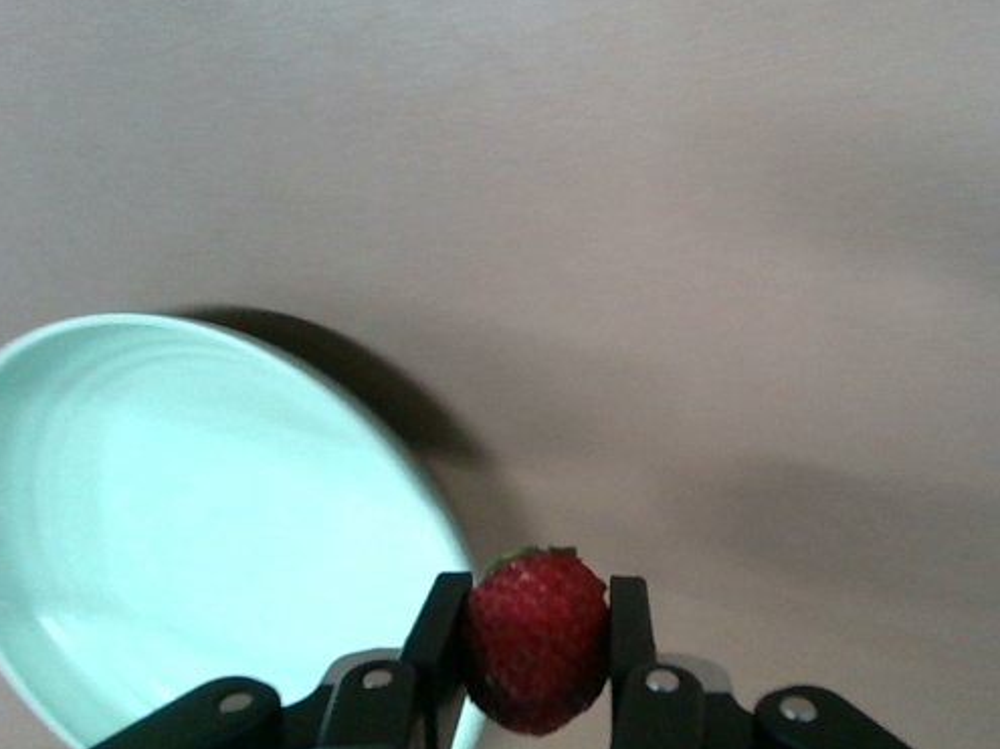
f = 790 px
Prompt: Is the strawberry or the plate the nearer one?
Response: The strawberry, it seems.

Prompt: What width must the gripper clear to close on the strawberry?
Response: Probably around 2.5 centimetres.

